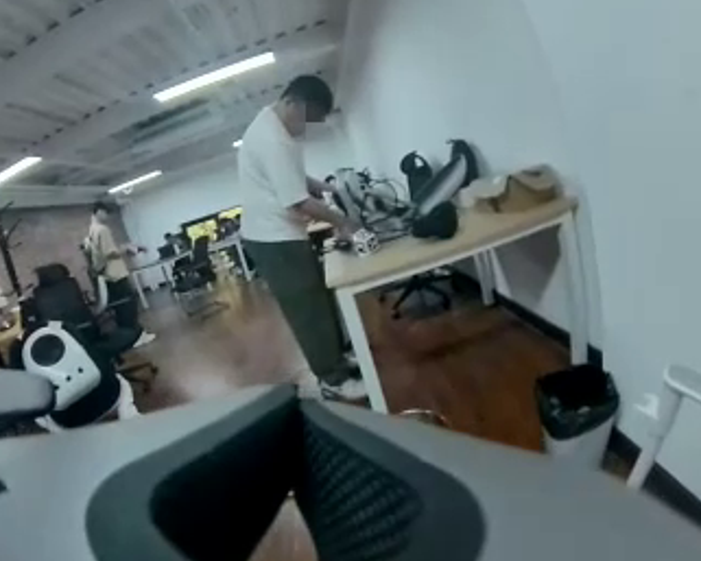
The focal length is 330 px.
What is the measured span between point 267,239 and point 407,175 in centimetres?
156.3

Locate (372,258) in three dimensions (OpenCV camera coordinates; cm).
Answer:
(8.8, -8.6, 132.7)

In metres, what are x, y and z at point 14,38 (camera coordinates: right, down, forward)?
(-2.586, -1.783, 1.284)

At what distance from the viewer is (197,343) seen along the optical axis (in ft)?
10.174

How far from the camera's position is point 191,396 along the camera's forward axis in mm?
2117

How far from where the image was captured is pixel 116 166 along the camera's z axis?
156.34 inches

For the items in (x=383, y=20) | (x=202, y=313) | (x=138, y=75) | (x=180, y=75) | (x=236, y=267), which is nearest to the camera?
(x=383, y=20)

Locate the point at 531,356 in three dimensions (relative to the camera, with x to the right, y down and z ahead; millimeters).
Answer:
(906, 401, 1615)

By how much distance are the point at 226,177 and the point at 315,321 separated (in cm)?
365.9

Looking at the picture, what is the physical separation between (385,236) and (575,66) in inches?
39.35

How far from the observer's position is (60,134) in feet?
9.968

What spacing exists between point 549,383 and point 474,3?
1.548 meters

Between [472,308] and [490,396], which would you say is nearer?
[490,396]

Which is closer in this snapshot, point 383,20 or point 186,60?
point 383,20

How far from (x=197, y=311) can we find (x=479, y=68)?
4.223 meters

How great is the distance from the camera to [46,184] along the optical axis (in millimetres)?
3664

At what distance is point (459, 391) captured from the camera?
1569 mm

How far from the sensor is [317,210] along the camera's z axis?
1.447m

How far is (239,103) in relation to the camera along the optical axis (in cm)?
411.8

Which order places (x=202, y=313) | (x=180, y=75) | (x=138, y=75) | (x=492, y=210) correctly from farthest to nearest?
(x=202, y=313) > (x=180, y=75) > (x=138, y=75) > (x=492, y=210)

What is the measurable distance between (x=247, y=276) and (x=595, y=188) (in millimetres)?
5108

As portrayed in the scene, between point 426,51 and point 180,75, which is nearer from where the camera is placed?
point 426,51

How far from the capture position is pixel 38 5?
1.161 m
